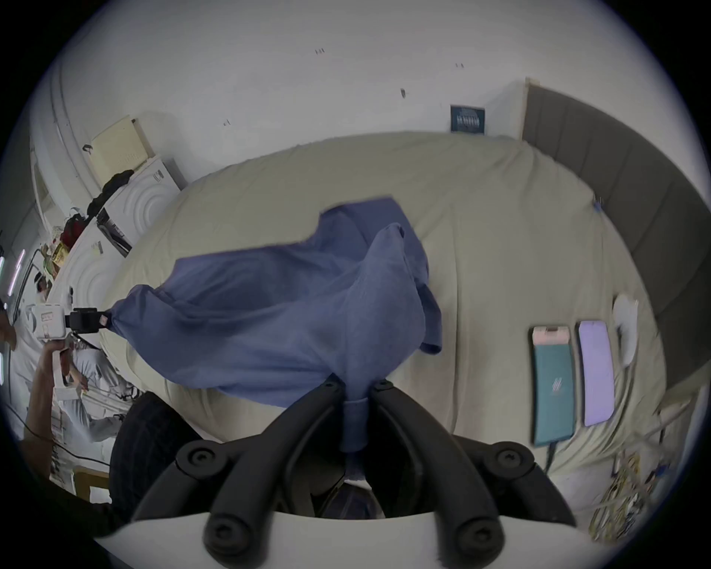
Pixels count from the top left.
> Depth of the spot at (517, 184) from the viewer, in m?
Around 0.396 metres.
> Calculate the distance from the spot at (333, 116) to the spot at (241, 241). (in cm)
Around 85.2 centimetres.
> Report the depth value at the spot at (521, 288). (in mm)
Around 260 millimetres.
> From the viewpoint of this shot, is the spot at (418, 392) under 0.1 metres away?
Nope.
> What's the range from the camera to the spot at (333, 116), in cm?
Around 83.8 centimetres.
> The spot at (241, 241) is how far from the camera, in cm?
Around 45.1 centimetres.
